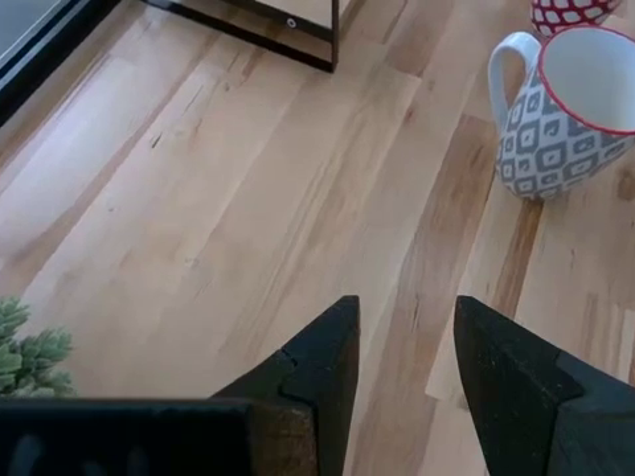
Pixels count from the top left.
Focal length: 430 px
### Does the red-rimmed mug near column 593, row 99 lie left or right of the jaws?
right

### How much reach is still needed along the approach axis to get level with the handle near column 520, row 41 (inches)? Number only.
8.2

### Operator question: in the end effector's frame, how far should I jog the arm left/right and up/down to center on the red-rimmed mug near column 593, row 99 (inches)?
right: 5.6 and up: 1.8

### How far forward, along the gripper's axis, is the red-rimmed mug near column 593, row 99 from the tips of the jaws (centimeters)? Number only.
21.7

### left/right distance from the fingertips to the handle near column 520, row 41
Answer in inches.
right: 3.3

